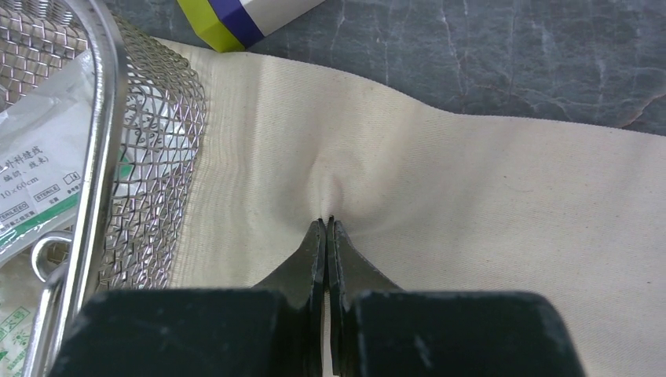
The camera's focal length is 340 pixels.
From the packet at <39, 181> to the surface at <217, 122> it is 7.1 centimetres.
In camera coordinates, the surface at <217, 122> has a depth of 14.6 centimetres.
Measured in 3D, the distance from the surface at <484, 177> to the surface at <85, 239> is 14.0 centimetres.
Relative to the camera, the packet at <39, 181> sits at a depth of 13.1 centimetres.
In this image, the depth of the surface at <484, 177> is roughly 14.3 centimetres.
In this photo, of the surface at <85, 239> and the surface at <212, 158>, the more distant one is the surface at <212, 158>.
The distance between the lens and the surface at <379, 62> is 14.5 centimetres.
